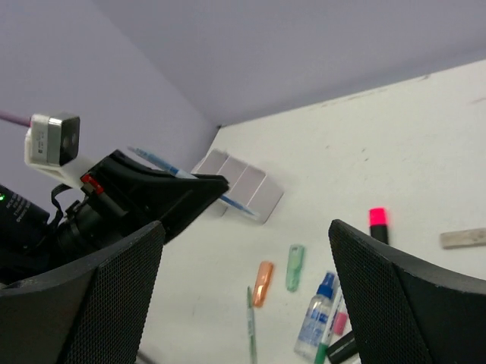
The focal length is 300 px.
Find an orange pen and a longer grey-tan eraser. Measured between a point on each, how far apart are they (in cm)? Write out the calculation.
Orange pen: at (266, 271), depth ≈ 56.4 cm
Longer grey-tan eraser: at (466, 238), depth ≈ 38.9 cm
Gap across the image ≈ 27.0 cm
Depth gap = 56.4 − 38.9 = 17.5 cm
Distance = √(gap across the image² + depth gap²) = √(27.0² + 17.5²) = 32.2 cm
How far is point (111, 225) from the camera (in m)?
0.286
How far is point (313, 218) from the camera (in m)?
0.580
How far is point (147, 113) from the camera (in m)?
0.916
